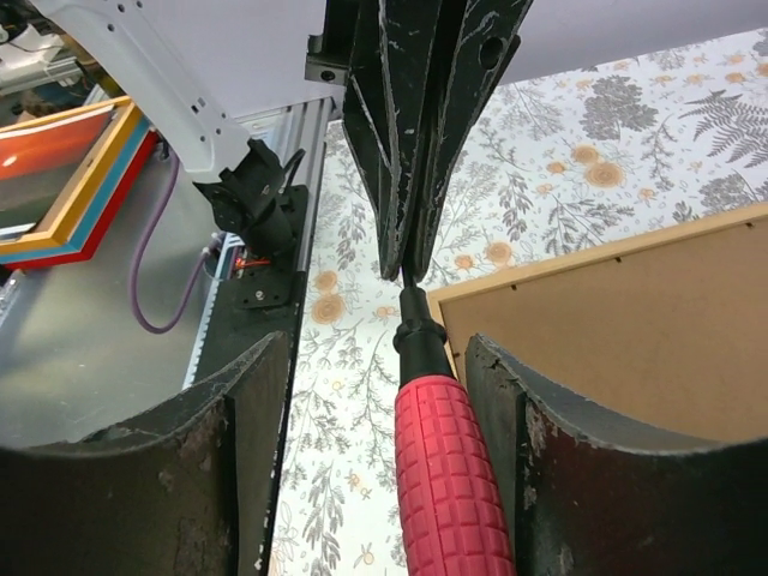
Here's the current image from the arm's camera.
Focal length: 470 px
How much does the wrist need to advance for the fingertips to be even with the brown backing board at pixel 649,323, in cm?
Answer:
~16.1 cm
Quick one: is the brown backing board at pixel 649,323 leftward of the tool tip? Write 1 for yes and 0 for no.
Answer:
0
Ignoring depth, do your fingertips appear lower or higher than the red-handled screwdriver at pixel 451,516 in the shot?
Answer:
higher
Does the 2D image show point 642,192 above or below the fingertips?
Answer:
above
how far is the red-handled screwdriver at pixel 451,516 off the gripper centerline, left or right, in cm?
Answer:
1.5 cm to the right
